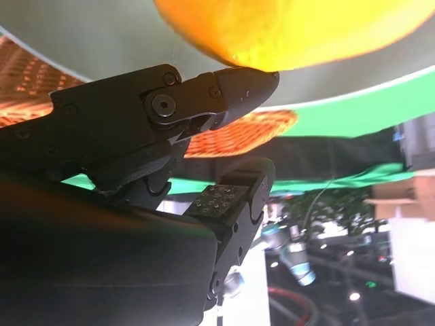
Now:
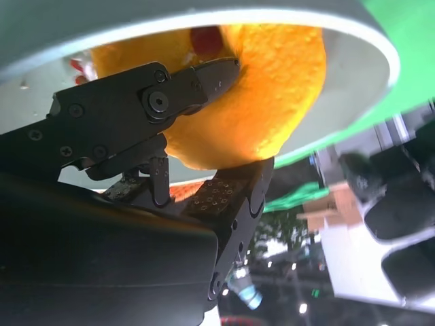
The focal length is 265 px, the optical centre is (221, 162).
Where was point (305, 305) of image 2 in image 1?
[358, 294]
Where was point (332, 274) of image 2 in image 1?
[397, 269]
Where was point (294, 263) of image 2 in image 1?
[351, 250]
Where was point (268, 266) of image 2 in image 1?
[321, 248]
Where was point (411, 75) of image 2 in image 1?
out of view
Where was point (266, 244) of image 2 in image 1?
[324, 225]
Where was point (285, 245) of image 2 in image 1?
[345, 230]
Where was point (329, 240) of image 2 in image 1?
[399, 232]
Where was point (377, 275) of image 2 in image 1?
out of view
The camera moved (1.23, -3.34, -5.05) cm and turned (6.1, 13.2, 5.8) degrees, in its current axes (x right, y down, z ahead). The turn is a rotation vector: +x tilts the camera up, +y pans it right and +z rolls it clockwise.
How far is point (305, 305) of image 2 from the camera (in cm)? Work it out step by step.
Match in image 1: (358, 294)
Lens distortion: small
Corrected for the turn = (358, 294) rotated by (-6.1, -13.2, -5.8) degrees = (306, 305)
Parallax in x = 306 − 305 = 1 px, too small to triangulate
Depth ≈ 475.3 cm
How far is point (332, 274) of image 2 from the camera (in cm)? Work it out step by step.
Match in image 1: (397, 269)
Lens distortion: small
Corrected for the turn = (397, 269) rotated by (-6.1, -13.2, -5.8) degrees = (335, 274)
Parallax in x = 335 − 332 = 3 px, too small to triangulate
Depth ≈ 268.6 cm
